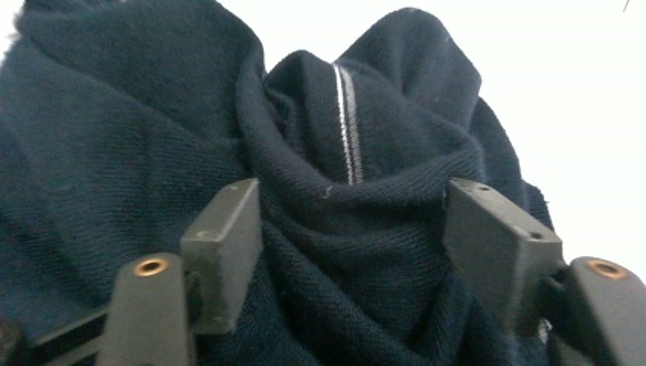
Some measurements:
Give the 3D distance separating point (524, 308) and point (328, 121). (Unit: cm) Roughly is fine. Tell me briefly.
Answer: The direct distance between point (524, 308) and point (328, 121) works out to 9 cm.
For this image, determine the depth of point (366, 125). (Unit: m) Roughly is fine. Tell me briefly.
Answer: Point (366, 125) has a depth from the camera of 0.13 m.
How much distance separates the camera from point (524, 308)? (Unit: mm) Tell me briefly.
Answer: From the viewpoint of this photo, point (524, 308) is 69 mm away.
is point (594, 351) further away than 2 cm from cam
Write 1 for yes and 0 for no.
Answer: 1
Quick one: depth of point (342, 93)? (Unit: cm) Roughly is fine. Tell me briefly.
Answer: Measured from the camera, point (342, 93) is 14 cm away.
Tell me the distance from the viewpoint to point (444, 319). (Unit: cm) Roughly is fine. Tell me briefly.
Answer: From the viewpoint of this photo, point (444, 319) is 10 cm away.
